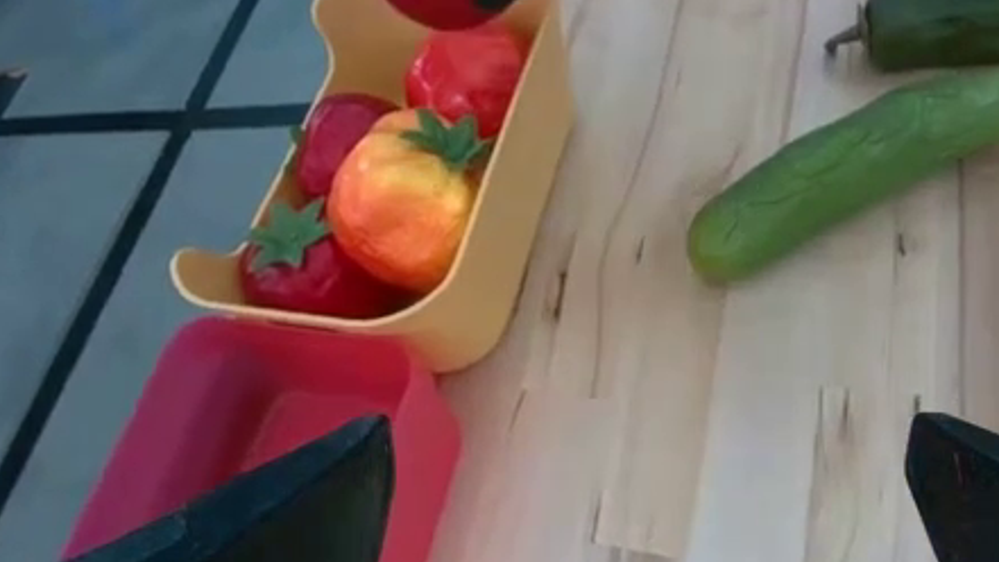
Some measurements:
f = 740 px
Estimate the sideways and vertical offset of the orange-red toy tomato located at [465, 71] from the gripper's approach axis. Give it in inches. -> Left 2.7 inches, up 2.0 inches
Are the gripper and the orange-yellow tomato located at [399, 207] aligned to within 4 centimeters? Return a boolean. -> False
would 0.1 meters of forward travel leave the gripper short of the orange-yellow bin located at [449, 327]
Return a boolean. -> True
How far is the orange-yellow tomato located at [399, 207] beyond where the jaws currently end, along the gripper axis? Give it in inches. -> 7.7 inches
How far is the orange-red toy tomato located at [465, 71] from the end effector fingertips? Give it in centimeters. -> 29.2 centimeters
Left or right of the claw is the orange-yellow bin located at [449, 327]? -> Left
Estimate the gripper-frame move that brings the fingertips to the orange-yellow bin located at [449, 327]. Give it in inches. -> Left 2.6 inches, down 1.9 inches, forward 7.4 inches
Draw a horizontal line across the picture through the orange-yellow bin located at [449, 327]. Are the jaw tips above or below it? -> Below
